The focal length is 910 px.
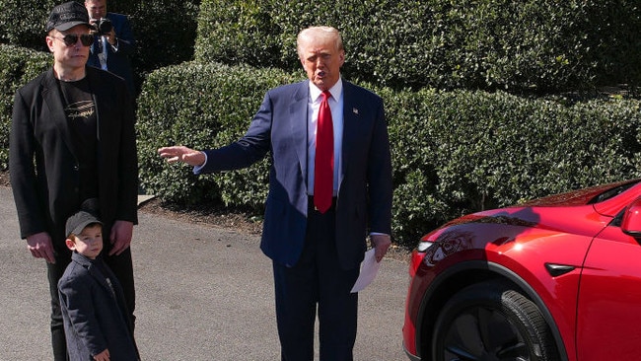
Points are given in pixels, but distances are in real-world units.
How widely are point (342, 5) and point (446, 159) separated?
1725 millimetres

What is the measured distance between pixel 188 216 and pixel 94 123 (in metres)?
4.38

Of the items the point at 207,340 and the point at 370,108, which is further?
the point at 207,340

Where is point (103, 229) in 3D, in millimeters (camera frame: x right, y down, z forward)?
(-1049, 235, 4371)

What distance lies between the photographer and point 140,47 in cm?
1166

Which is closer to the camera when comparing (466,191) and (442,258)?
(442,258)

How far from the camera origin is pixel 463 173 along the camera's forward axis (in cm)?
707

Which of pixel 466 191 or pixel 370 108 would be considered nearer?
pixel 370 108

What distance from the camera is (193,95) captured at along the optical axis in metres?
8.41

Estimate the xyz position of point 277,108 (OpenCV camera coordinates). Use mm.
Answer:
(-206, -344, 4359)

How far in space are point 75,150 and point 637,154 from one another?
3958mm

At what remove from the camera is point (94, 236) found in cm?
412

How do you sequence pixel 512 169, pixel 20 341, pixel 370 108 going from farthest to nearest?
pixel 512 169, pixel 20 341, pixel 370 108

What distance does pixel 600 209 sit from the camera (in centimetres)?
420

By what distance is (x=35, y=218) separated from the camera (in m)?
4.30

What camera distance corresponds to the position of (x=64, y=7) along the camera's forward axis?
4.38m

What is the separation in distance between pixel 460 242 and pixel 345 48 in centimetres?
357

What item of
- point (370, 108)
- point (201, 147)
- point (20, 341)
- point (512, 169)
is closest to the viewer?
point (370, 108)

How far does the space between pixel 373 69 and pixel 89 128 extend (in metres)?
3.91

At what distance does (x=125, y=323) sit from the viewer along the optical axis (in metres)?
4.21

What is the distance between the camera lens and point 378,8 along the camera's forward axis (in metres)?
7.67

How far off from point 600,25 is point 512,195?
1500mm

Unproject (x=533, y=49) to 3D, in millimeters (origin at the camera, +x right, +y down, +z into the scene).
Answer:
(1642, -1009, 7000)
